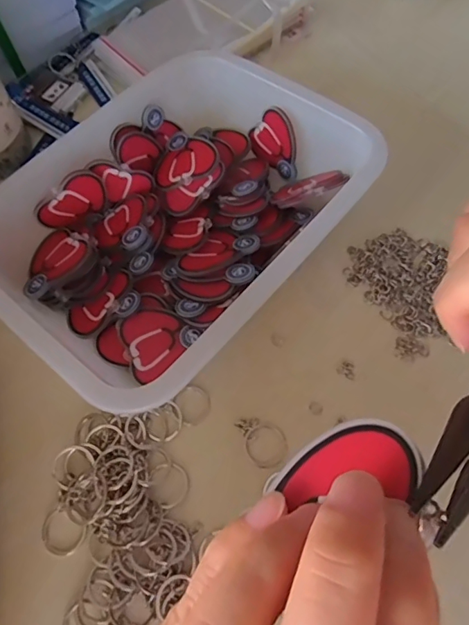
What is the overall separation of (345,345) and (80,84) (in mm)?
337

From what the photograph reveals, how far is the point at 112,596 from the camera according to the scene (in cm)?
25.8

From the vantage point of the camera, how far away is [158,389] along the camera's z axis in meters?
0.247

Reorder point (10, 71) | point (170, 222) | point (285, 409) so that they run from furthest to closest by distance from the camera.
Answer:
point (10, 71)
point (170, 222)
point (285, 409)

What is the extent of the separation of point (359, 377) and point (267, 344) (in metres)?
0.061

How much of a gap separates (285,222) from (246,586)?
0.879 ft

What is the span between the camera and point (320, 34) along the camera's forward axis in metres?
0.451

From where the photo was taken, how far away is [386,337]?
0.317m

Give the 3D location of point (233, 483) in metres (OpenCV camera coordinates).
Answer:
(-0.001, 0.098, 0.284)

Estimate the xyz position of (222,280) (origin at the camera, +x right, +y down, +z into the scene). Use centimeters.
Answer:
(-0.8, -2.0, 30.5)

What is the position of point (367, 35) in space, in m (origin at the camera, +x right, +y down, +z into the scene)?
(0.131, -0.272, 0.456)

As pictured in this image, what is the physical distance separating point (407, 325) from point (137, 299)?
0.177 meters

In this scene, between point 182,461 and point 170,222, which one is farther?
point 170,222

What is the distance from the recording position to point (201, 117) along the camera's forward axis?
1.268ft

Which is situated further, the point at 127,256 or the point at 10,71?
the point at 10,71

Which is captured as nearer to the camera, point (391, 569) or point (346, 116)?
point (391, 569)

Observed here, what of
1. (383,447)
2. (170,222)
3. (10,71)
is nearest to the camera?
(383,447)

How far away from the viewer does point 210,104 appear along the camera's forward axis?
37.7cm

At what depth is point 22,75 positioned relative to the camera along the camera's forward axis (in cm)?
43.9

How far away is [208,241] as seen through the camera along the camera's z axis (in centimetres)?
33.2

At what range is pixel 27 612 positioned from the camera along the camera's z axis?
255 millimetres

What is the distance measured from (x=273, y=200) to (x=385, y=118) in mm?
163

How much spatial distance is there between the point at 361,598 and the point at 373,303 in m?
0.255
